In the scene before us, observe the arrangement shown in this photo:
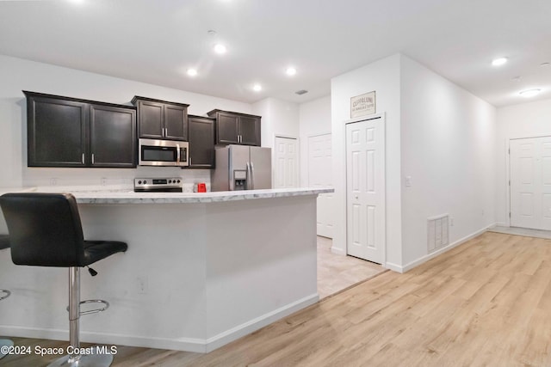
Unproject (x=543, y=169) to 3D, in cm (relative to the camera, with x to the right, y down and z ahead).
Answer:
(556, -29, 531)

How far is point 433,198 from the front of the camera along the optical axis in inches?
152

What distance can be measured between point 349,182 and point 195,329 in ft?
9.48

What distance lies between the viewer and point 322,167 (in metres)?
5.21

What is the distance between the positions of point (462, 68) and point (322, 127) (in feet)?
7.80

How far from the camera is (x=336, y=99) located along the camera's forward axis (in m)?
4.08

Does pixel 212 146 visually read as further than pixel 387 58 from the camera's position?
Yes

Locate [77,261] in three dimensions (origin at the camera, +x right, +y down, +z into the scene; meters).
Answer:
(-1.09, 0.43, 1.40)

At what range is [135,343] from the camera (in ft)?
6.13

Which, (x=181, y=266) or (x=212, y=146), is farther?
(x=212, y=146)

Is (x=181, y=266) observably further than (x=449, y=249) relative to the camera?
No

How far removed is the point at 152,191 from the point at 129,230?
2.57 m

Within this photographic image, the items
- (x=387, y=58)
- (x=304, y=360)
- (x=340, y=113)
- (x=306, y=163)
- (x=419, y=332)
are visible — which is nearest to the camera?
(x=304, y=360)

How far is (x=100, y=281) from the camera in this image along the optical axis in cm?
189

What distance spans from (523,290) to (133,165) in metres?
5.15

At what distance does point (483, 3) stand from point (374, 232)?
107 inches

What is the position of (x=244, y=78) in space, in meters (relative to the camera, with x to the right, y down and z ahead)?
(-0.51, -1.69, 4.12)

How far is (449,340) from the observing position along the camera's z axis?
193 centimetres

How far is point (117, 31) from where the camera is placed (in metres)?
2.73

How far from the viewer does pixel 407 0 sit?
230 cm

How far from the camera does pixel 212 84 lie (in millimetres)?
4375

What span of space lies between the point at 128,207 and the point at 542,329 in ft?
11.0

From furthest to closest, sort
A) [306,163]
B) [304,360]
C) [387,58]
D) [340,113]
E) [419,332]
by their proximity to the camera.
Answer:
1. [306,163]
2. [340,113]
3. [387,58]
4. [419,332]
5. [304,360]
